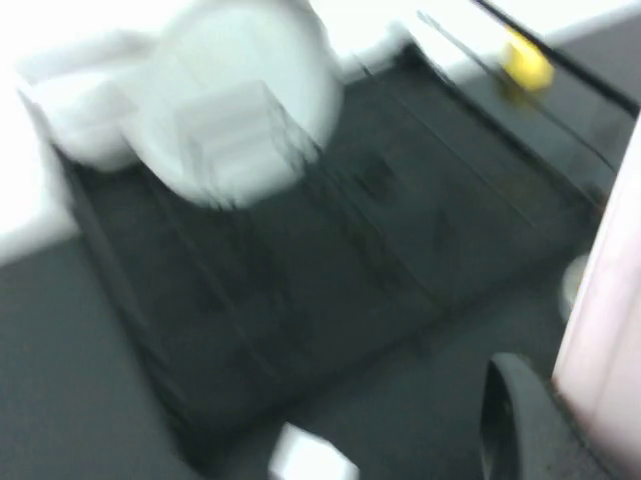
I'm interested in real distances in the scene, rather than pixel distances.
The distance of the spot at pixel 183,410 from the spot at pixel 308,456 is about 108mm.
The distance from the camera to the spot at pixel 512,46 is 750mm.
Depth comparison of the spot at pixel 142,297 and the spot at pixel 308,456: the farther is the spot at pixel 142,297.
